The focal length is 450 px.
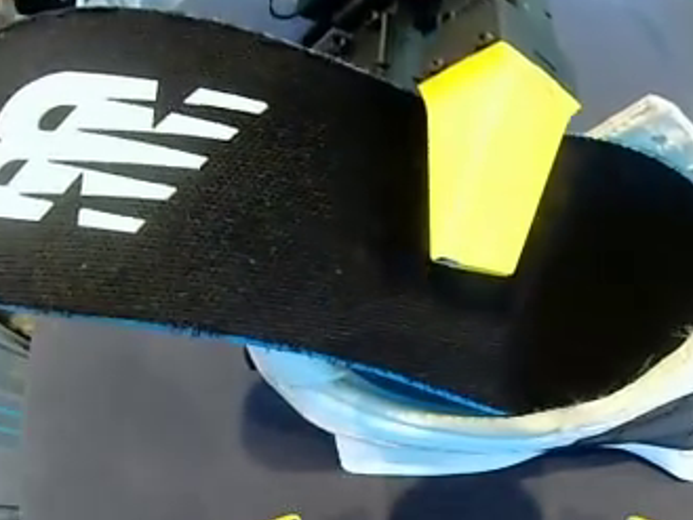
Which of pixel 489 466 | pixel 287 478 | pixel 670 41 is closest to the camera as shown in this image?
pixel 489 466

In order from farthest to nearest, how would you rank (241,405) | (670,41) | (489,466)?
1. (670,41)
2. (241,405)
3. (489,466)

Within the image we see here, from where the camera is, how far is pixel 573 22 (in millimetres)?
302

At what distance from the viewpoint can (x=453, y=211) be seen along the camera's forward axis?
0.244ft

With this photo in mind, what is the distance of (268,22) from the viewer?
0.394 metres

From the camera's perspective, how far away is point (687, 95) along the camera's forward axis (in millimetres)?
241

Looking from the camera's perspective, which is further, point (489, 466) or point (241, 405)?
point (241, 405)

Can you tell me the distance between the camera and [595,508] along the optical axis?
0.143 m

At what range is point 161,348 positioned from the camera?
0.241 meters

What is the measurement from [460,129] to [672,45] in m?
0.354

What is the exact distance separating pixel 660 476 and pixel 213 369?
8.91 inches

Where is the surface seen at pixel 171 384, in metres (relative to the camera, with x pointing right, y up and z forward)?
(-0.100, -0.062, 0.228)

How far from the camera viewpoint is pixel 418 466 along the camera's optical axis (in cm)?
16.5

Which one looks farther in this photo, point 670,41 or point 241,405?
point 670,41

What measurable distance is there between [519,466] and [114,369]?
23.7 cm

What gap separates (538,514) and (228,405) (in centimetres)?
15.7

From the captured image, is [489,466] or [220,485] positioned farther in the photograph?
[220,485]

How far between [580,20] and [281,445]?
0.384m

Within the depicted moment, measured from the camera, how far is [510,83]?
0.070 metres

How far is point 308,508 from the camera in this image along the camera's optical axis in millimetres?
177

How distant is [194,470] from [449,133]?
0.663ft

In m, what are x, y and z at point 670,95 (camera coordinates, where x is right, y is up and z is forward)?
(0.216, 0.136, 0.243)

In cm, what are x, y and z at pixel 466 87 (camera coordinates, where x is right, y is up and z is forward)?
(2.0, 3.2, 7.5)
